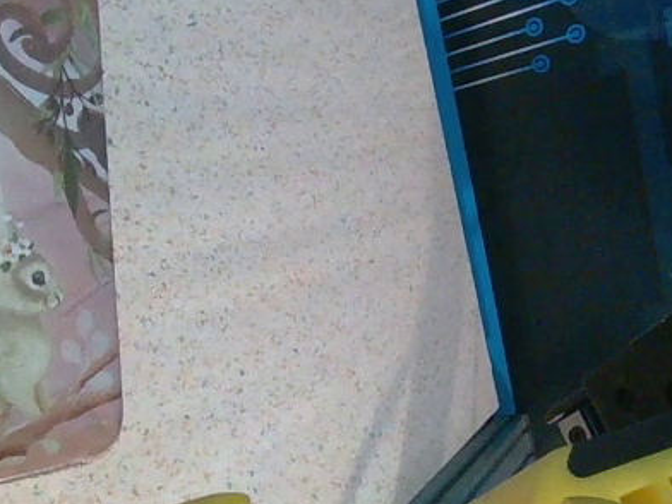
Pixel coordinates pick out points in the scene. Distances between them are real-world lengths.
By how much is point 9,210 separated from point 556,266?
0.578 meters

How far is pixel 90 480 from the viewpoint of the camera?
302mm

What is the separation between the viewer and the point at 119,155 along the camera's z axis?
34.4 centimetres

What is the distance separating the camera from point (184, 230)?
14.57 inches

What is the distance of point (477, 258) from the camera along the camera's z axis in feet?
2.302

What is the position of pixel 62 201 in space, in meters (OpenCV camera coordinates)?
(-0.085, -0.016, 0.218)

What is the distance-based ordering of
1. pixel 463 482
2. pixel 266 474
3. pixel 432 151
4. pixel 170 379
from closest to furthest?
pixel 170 379
pixel 266 474
pixel 463 482
pixel 432 151

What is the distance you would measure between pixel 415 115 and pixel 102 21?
0.329 metres

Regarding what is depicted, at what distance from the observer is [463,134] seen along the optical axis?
2.355ft

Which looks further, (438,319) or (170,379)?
(438,319)

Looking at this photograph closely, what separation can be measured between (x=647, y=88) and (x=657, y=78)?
12 mm

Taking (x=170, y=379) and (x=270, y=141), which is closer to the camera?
(x=170, y=379)

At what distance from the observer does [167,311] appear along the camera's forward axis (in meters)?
0.353

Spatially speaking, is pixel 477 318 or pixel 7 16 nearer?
pixel 7 16

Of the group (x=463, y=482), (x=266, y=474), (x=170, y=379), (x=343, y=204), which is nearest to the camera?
(x=170, y=379)

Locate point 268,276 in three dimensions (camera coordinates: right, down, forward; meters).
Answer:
(-0.041, 0.016, 0.419)

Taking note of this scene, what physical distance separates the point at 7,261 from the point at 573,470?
16.7 cm

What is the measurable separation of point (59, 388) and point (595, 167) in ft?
1.866

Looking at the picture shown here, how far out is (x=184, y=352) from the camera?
35.6cm

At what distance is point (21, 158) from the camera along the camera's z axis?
209 millimetres

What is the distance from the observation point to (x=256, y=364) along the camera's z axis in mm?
398

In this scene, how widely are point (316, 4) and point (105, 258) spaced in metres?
0.343

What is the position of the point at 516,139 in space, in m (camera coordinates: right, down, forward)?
(0.188, -0.117, 0.686)
